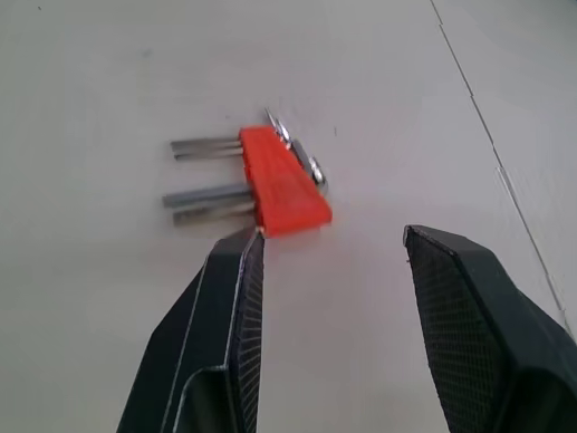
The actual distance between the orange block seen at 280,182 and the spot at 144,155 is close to 5.4 cm.
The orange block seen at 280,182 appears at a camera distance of 17.8 cm.
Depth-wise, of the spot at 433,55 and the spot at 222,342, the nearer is the spot at 222,342.
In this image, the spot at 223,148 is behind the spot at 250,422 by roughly 11.5 cm.
